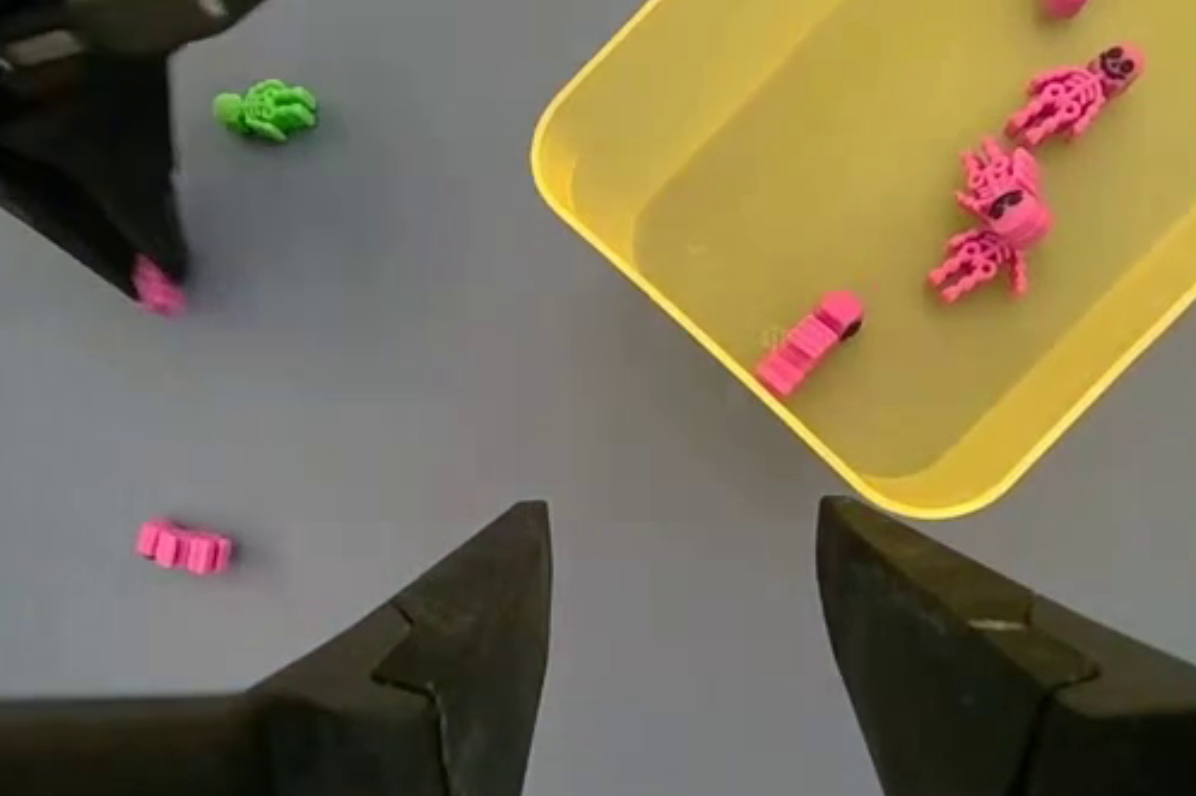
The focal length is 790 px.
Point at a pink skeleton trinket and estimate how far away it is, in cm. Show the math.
Pixel: (1069, 92)
Opposite edges: (1050, 70), (1096, 116)
Apparent size = √((1096 - 1050)² + (116 - 70)²) = 65 px
Actual size ≈ 1.7 cm
Depth = focal length · actual size / apparent size = 790 · 1.7 / 65 = 20.7 cm
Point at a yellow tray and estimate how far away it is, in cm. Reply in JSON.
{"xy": [752, 138], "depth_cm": 23.2}
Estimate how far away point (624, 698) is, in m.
0.221
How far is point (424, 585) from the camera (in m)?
0.078
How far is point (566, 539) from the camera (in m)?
0.231
